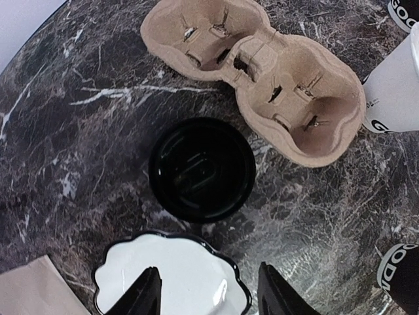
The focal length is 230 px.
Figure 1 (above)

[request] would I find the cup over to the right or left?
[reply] right
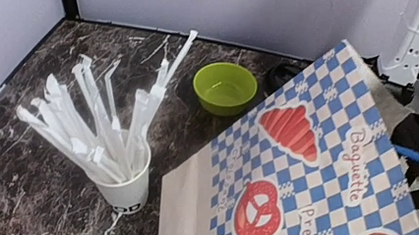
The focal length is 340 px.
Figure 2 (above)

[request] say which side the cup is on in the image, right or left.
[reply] left
